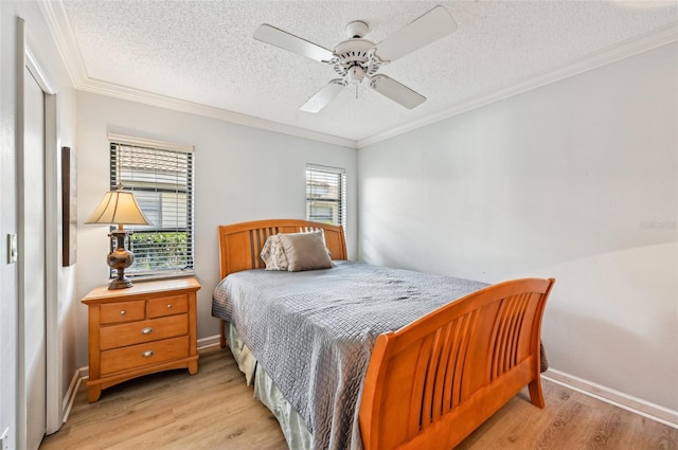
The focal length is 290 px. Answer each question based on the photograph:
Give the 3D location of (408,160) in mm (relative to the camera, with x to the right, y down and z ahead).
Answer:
(849, -791, 3521)

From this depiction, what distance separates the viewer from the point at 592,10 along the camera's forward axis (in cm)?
164

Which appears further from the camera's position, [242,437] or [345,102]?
[345,102]

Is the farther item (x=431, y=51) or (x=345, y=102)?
(x=345, y=102)

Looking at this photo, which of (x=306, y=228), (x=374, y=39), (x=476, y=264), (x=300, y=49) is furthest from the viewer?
(x=306, y=228)

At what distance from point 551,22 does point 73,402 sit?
3992 millimetres

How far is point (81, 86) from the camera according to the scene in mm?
2367

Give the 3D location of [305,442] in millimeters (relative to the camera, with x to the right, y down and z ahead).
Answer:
(-162, 1052, 1394)

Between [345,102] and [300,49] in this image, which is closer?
[300,49]

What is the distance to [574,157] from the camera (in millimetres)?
2211

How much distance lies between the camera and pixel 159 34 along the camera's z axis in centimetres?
183

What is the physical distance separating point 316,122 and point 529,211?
2.39 meters

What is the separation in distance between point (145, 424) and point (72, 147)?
2.06 metres

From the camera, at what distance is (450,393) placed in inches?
54.8

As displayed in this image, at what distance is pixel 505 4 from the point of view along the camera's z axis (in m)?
1.59

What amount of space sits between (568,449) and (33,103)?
11.2 feet

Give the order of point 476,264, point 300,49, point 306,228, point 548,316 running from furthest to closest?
point 306,228, point 476,264, point 548,316, point 300,49

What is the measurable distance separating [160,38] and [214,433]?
2.50 m

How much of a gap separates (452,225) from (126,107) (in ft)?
10.9

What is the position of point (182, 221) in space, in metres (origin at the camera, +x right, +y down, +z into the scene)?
(-1.56, -0.03, 2.88)

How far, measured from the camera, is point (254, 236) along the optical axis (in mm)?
3184

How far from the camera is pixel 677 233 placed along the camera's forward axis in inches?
70.8

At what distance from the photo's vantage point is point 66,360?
1990 millimetres
